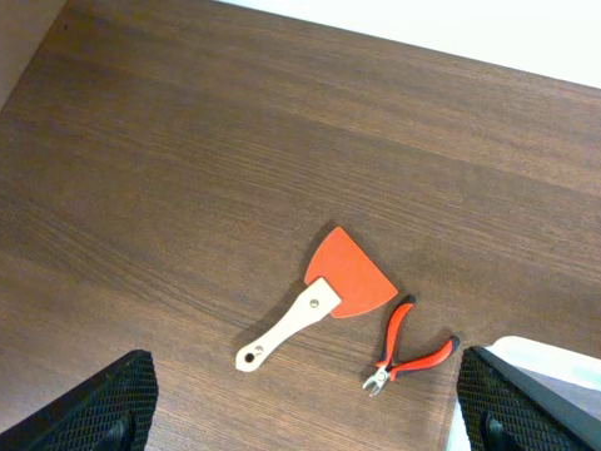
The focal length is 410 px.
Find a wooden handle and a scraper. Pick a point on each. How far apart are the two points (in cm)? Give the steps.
Wooden handle: at (318, 300), depth: about 44.2 cm
Scraper: at (349, 288), depth: about 44.7 cm
Gap in the image plane: about 3.6 cm
Depth gap = 44.7 - 44.2 = 0.5 cm
Straight-line distance = sqrt(gap in the image plane^2 + depth gap^2) = sqrt(3.6^2 + 0.5^2) = 3.6 cm
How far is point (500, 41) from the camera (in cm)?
50.2
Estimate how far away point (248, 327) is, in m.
0.450
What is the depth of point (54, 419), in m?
0.062
